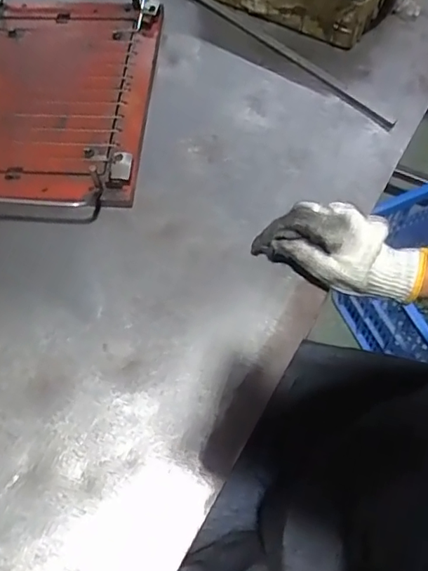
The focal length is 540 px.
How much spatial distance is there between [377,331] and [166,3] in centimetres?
73.1

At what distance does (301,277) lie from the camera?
0.519m

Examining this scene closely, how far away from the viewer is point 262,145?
1.934ft

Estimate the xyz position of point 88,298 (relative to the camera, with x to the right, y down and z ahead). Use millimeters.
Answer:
(-120, 12, 513)

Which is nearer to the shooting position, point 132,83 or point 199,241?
point 199,241

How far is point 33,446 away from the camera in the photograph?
45.8 cm

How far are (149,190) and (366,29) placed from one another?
343 millimetres

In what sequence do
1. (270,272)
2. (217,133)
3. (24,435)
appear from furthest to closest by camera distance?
(217,133), (270,272), (24,435)

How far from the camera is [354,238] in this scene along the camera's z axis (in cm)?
47.2

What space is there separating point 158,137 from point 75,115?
0.322 ft

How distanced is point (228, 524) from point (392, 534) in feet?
1.356

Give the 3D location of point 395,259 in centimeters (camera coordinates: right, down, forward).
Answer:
(16.5, -2.4, 48.7)

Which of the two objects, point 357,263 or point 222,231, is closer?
point 357,263

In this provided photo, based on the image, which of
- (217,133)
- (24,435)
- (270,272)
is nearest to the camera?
(24,435)

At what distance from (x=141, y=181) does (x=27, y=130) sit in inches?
5.85

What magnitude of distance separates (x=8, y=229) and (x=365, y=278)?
35.0 cm

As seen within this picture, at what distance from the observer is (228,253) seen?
533 millimetres

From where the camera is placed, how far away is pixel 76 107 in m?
0.607

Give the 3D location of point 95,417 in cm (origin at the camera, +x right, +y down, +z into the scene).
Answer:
(-10.2, 11.3, 46.6)

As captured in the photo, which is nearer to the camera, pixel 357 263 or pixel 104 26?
pixel 357 263

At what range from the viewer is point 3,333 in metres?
0.494

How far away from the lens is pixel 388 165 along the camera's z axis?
572 mm

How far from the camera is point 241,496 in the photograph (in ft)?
2.366
